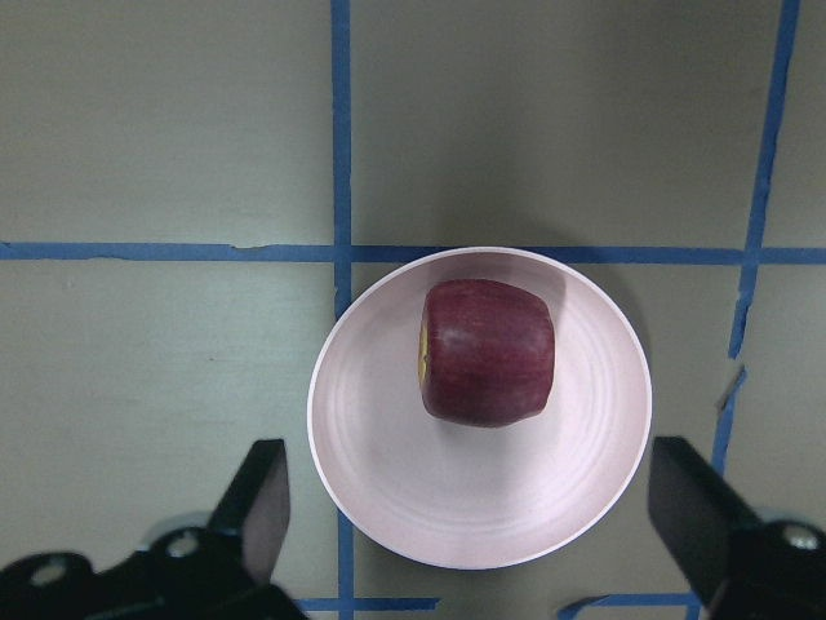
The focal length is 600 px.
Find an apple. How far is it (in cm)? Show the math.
Pixel: (485, 336)
Opposite edges: (486, 279), (486, 426)
Span in pixels = 426 - 279 = 147 px
True span: about 7.3 cm
Distance from the camera = focal length * true span / span in pixels = 600 * 7.3 / 147 = 29.8 cm
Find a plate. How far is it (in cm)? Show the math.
Pixel: (454, 496)
Opposite edges: (307, 408), (651, 408)
Span in pixels = 651 - 307 = 344 px
True span: about 19.7 cm
Distance from the camera = focal length * true span / span in pixels = 600 * 19.7 / 344 = 34.4 cm
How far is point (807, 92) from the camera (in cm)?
33.2
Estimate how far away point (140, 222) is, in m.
0.337
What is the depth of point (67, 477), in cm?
37.5
